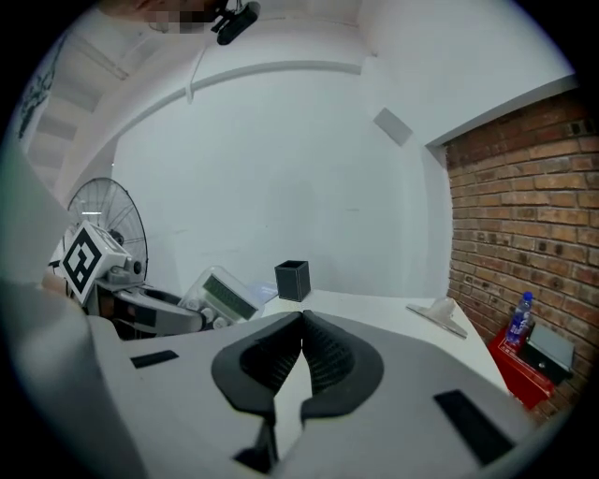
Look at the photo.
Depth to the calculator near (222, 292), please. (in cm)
14.4 centimetres.
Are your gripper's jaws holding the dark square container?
No, they aren't.
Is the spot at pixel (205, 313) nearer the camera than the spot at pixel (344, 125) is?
Yes.
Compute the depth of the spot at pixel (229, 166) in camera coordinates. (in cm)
75.3 centimetres.
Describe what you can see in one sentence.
A fisheye view past a black two-jawed gripper shows a white table with a dark square holder, a calculator-like device and a clip-like object on it, with a fan to the left, a white wall behind, and a brick wall to the right.
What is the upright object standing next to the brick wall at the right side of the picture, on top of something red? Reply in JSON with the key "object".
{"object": "plastic bottle with a blue cap"}
